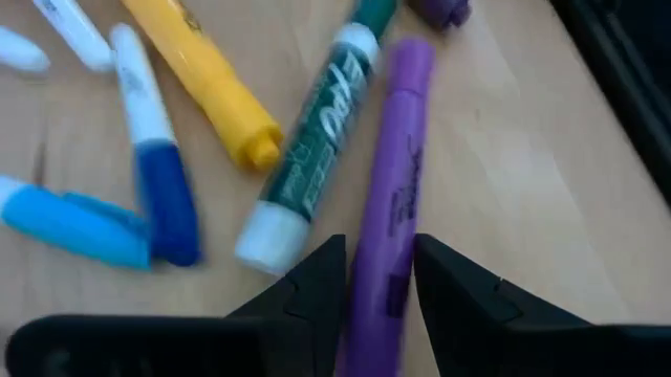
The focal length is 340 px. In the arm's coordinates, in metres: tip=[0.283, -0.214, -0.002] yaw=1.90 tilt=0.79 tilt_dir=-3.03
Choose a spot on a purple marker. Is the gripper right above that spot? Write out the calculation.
Purple marker: pixel (396, 147)
Spot straight below the gripper: (370, 251)
Gap right in the picture ~ 0.005 m
Gap up in the picture ~ 0.029 m
Picture right, in the arm's axes = (cos(yaw), sin(yaw)) = (cos(1.90), sin(1.90)) = (-0.323, 0.946)
Picture up, in the arm's axes = (-sin(yaw), cos(yaw)) = (-0.946, -0.323)
Move = gap right * picture right + gap up * picture up = 0.005 * (-0.323, 0.946) + 0.029 * (-0.946, -0.323) = (-0.029, -0.005) m
Goal = tip + move = (0.283, -0.214) + (-0.029, -0.005) = (0.254, -0.219) m
Length of the move = sqrt((-0.029)**2 + (-0.005)**2) = 0.029 m
Lined up (within 0.02 m)? 0.029 >= 0.02, so no
